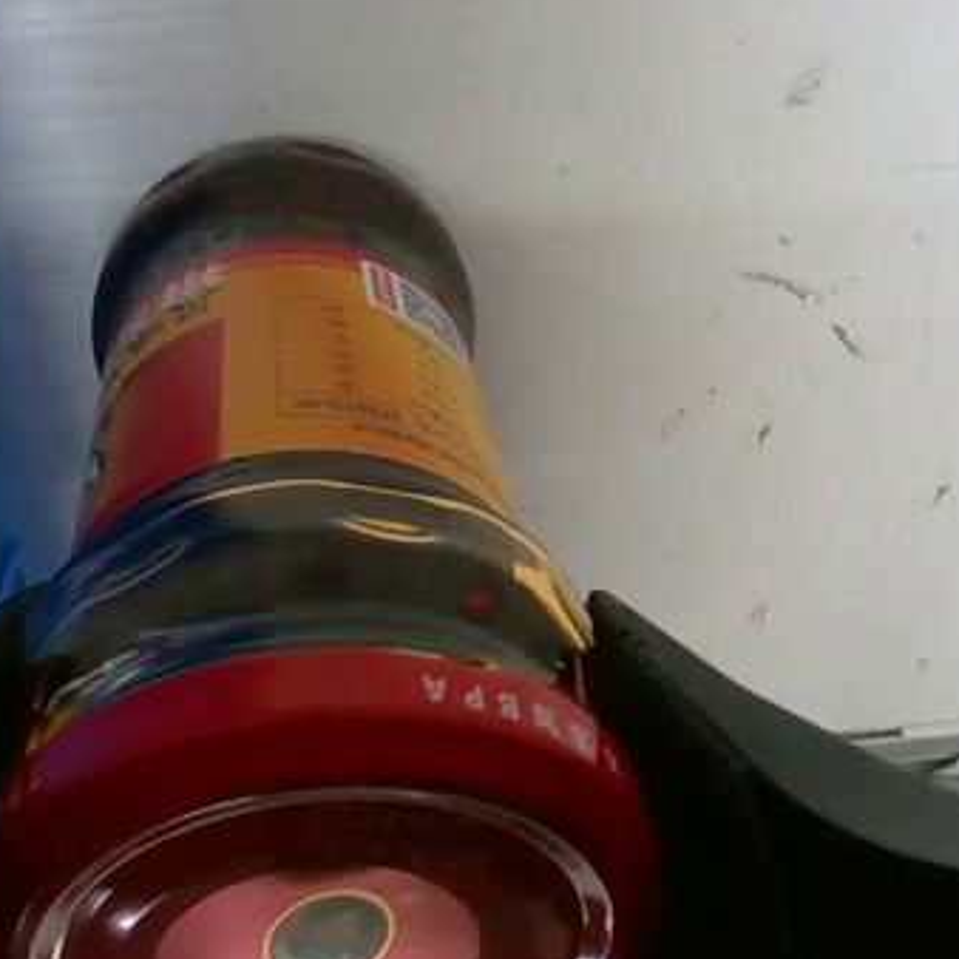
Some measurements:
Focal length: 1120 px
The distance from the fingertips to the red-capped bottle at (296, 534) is 1.9 in.
